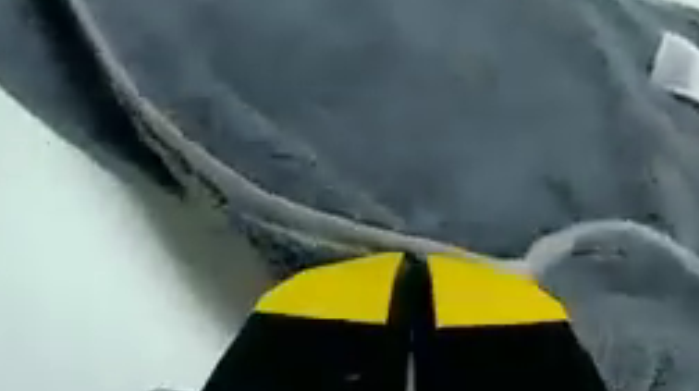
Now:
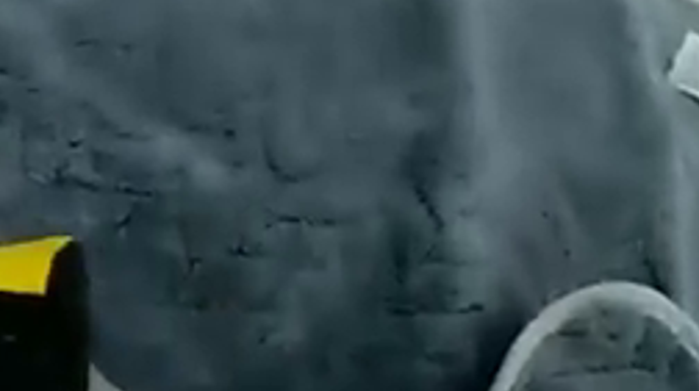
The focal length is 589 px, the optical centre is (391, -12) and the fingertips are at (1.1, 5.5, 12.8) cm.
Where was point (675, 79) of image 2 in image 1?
[657, 80]
